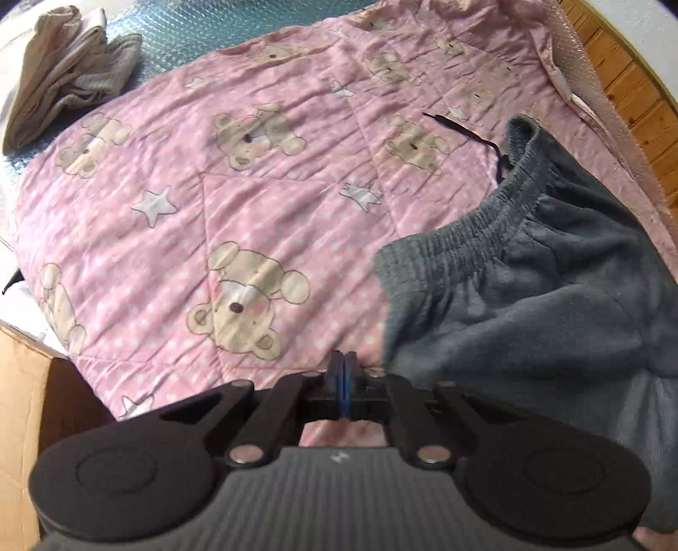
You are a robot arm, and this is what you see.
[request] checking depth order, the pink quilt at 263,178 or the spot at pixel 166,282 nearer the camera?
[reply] The spot at pixel 166,282.
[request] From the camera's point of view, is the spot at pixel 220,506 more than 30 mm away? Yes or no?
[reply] Yes.
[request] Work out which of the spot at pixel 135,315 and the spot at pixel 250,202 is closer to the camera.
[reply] The spot at pixel 135,315.
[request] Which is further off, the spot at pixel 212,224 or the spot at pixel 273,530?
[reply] The spot at pixel 212,224.
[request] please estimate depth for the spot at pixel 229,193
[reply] ~178 mm.
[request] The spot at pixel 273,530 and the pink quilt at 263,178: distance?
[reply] ~188 mm.
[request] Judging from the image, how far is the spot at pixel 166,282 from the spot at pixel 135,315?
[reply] ~25 mm.
